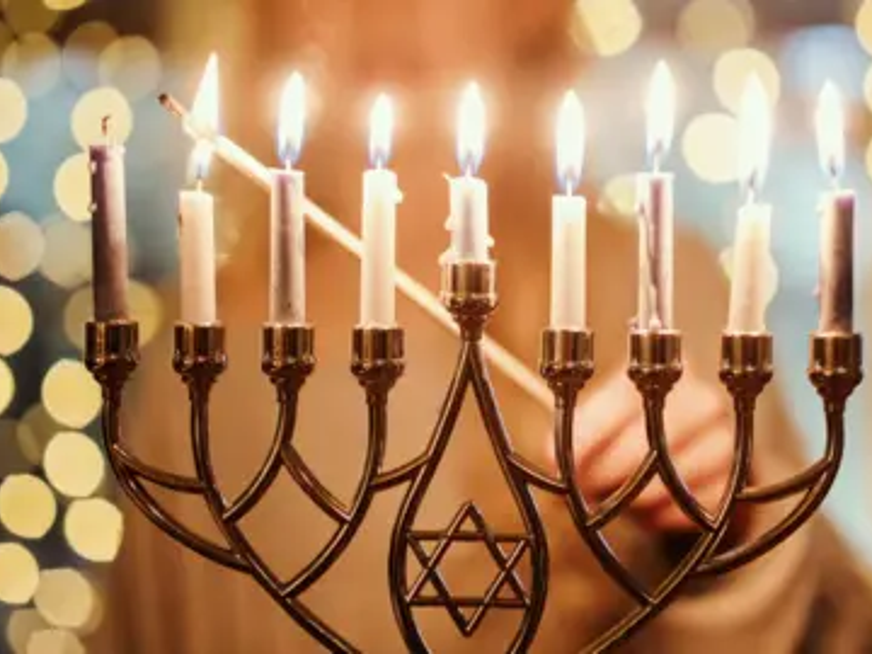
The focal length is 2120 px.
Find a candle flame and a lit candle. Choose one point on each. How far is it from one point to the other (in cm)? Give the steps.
Candle flame: at (754, 136), depth ≈ 61.6 cm
Lit candle: at (657, 209), depth ≈ 60.4 cm
Offset across the image ≈ 3.6 cm
Depth offset = 61.6 - 60.4 = 1.2 cm
Distance = √(offset across the image² + depth offset²) = √(3.6² + 1.2²) = 3.8 cm
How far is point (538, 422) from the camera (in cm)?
74.2
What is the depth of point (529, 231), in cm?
74.6
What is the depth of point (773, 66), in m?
0.735
